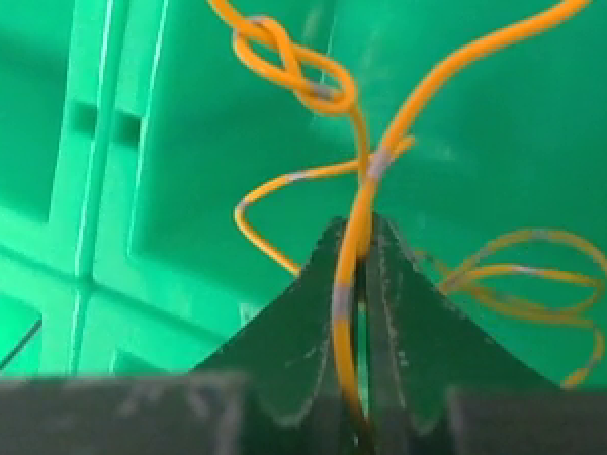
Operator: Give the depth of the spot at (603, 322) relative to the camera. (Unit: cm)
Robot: 18.4 cm
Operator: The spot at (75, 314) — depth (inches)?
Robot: 6.8 in
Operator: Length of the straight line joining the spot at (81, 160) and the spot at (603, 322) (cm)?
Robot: 12.3 cm
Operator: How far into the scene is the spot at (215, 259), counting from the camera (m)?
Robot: 0.167 m
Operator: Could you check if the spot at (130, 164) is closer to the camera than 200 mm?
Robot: yes
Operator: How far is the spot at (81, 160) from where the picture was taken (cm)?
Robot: 16.4 cm
